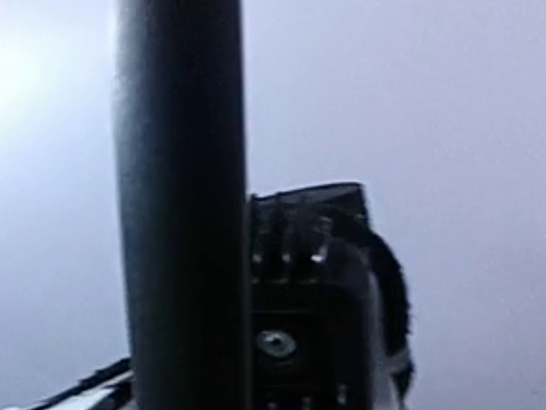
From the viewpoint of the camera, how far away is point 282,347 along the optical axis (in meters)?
0.123

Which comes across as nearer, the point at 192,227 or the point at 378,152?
the point at 192,227

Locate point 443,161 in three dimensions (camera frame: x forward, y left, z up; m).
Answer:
(0.523, -0.138, 0.037)

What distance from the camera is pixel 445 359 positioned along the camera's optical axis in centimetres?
52.7

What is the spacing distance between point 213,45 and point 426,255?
0.492 meters

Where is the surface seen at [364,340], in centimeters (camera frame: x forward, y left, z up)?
(12.0, -1.7, -2.5)

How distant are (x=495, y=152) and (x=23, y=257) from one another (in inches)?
16.19

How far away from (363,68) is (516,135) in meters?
0.137

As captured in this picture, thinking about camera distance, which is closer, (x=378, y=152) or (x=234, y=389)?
(x=234, y=389)

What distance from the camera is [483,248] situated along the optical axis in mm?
523

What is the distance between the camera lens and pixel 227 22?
56 mm

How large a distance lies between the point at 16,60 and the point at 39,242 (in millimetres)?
164

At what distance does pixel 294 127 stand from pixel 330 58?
2.52 inches

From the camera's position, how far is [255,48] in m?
0.529

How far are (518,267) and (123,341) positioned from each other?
0.341m

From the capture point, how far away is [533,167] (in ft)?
1.699

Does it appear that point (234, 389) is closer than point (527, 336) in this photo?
Yes

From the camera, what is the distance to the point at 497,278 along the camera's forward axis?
523 millimetres

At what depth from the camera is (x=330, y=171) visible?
0.529 meters

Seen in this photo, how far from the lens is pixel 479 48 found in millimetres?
517

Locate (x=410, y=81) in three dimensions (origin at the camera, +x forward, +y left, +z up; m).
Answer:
(0.522, -0.112, 0.101)
